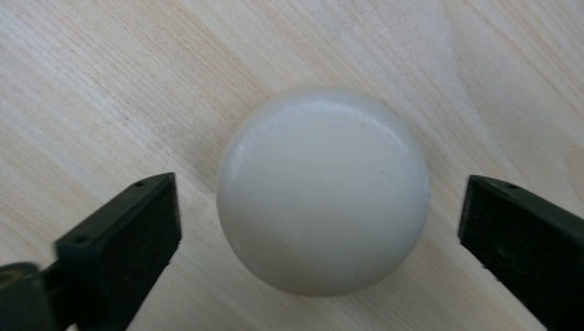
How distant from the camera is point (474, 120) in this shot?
11.7 centimetres

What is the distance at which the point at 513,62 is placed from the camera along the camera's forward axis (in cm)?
11.3

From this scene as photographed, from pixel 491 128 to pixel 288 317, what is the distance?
0.116 m

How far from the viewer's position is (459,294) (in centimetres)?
13.1

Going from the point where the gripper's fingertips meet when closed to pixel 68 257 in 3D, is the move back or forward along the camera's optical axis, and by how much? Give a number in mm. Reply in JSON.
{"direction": "back", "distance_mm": 58}

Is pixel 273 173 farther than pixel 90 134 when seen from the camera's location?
No

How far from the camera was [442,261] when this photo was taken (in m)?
0.128

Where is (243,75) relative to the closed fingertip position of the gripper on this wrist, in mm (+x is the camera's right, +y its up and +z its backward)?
(-27, 41, -1)

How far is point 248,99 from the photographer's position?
0.115 metres

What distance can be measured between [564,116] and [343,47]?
91 mm

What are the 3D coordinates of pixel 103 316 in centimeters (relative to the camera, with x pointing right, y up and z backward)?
(-3.6, -2.9, -5.7)

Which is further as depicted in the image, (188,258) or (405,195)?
(188,258)

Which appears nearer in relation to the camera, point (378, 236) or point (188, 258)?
point (378, 236)

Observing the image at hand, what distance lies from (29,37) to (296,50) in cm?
10.0

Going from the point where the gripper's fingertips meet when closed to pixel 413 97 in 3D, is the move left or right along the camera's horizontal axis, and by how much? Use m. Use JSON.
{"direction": "right", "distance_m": 0.038}

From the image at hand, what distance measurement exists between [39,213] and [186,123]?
73 mm

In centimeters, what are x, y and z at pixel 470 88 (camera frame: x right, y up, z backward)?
(6.9, 2.9, -11.5)

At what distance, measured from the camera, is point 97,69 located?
0.113m

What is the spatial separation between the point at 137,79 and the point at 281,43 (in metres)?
0.057

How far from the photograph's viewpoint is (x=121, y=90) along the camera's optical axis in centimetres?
11.4

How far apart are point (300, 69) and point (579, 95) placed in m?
0.108

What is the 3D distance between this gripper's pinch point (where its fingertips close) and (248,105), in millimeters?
39

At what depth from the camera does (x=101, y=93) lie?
0.114 metres

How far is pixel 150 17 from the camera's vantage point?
10.9 centimetres

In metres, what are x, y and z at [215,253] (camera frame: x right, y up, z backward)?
(-0.032, -0.037, -0.126)
